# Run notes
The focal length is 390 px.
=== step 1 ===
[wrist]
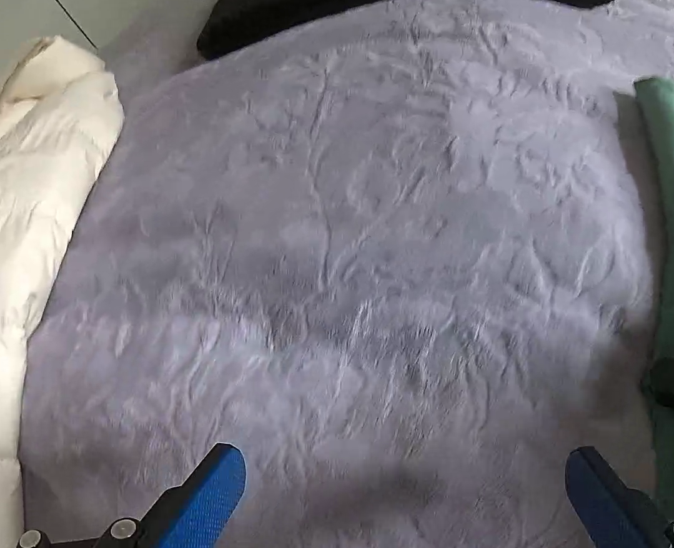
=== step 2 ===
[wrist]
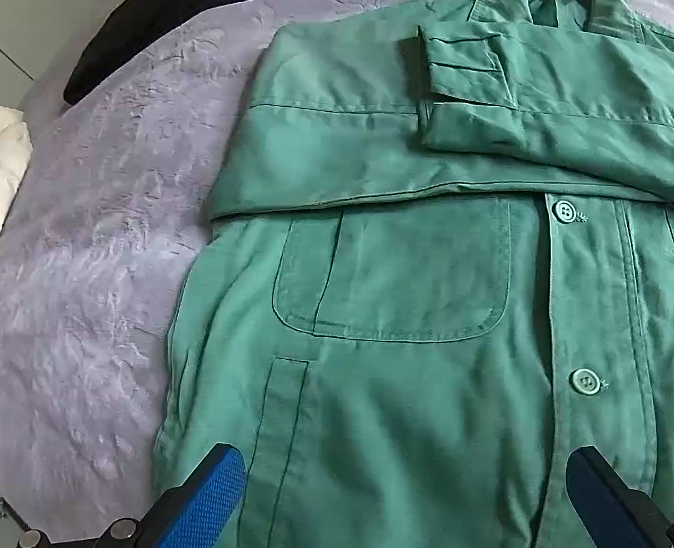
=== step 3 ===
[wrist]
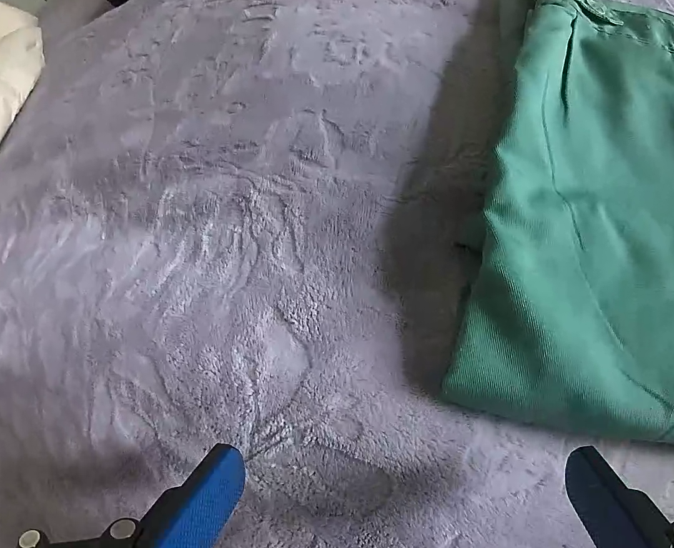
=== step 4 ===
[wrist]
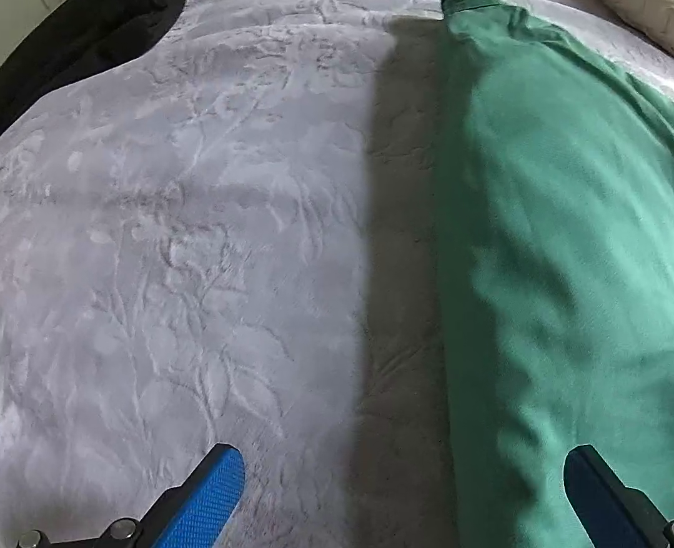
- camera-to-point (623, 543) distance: 2.0 in
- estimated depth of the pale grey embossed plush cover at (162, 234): 8.3 in
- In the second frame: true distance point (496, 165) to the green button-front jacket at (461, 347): 5.2 in
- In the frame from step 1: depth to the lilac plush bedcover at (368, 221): 7.7 in
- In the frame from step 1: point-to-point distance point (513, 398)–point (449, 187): 4.4 in
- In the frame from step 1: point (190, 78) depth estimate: 12.7 in
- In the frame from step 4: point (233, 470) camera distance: 3.9 in
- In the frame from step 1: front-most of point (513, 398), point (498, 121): Point (513, 398)
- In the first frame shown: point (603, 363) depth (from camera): 5.3 in
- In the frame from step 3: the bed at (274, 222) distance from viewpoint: 8.6 in
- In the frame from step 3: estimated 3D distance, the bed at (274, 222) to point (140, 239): 3.6 in
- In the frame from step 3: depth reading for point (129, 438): 7.4 in
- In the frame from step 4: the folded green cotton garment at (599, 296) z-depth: 4.8 in
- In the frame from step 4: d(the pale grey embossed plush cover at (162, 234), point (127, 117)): 5.6 in
